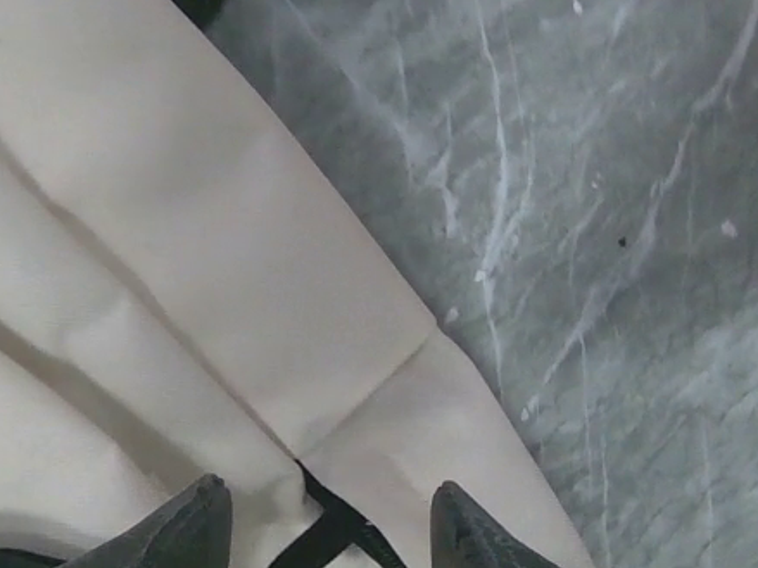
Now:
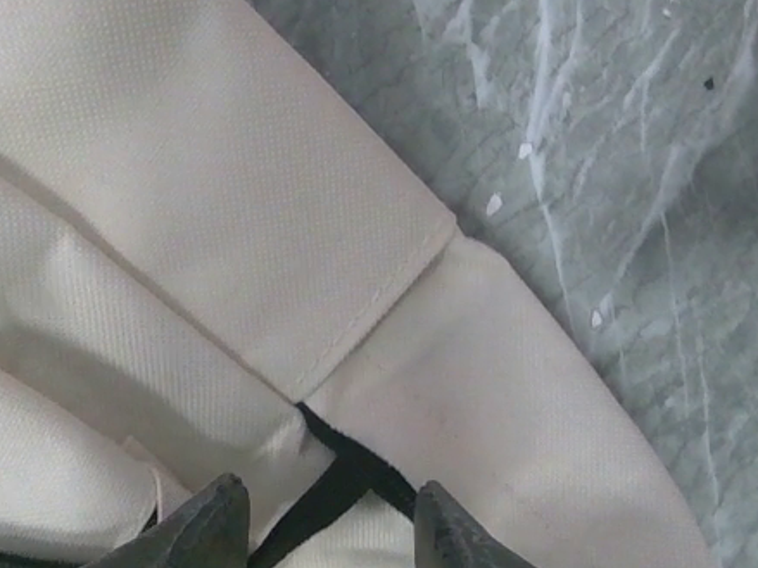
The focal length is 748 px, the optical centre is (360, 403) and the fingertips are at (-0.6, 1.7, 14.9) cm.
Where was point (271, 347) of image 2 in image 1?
[282, 408]
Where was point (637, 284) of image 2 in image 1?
[559, 389]
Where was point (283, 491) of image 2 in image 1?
[276, 538]
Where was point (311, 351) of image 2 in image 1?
[313, 414]
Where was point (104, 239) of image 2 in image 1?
[157, 303]
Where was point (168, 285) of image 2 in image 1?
[203, 347]
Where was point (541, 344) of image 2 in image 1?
[492, 428]
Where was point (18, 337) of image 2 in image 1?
[74, 374]
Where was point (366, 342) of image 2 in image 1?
[357, 413]
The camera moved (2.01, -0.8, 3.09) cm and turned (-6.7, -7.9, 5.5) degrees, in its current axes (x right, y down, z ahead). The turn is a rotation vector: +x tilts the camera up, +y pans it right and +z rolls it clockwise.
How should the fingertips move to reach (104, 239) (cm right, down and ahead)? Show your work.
Same point in image 1: (157, 303)
Lens distortion: small
Without the rotation = (157, 303) rotated by (6.7, 7.9, -5.5) degrees = (249, 231)
Parallax in x = 249 - 104 = 145 px
Pixels from centre = 249 - 360 = -111 px
Depth = (focal length × move right - pixels from centre × move ahead) / parallax = (748 × 2.01 - (-111) × 3.09) / 145 = (1503.48 - (-342.99)) / 145 = 1846.47 / 145 = 12.7 cm
Right of the camera = (x - centre x) × depth / focal length = (104 - 360) × 12.7 / 748 = -4.3 cm
Down from the camera = (y - centre y) × depth / focal length = (239 - 403) × 12.7 / 748 = -2.8 cm
From the fingertips = (right, down, depth) - fingertips = (-4.3, -2.8, 12.7) - (-0.6, 1.7, 14.9) = (-3.7, -4.5, -2.2) cm
Would the fingertips close on that exact spot? no
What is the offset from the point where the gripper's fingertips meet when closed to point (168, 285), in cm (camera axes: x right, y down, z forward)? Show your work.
Same point in image 1: (203, 347)
Lens distortion: small
Without the rotation = (203, 347) rotated by (6.7, 7.9, -5.5) degrees = (298, 270)
Parallax in x = 298 - 168 = 130 px
Pixels from centre = 298 - 360 = -62 px
Depth = (focal length × move right - pixels from centre × move ahead) / parallax = (748 × 2.01 - (-62) × 3.09) / 130 = (1503.48 - (-191.58)) / 130 = 1695.06 / 130 = 13.0 cm
Right of the camera = (x - centre x) × depth / focal length = (168 - 360) × 13.0 / 748 = -3.3 cm
Down from the camera = (y - centre y) × depth / focal length = (285 - 403) × 13.0 / 748 = -2.1 cm
From the fingertips = (right, down, depth) - fingertips = (-3.3, -2.1, 13.0) - (-0.6, 1.7, 14.9) = (-2.7, -3.8, -1.9) cm
Would the fingertips close on that exact spot? no
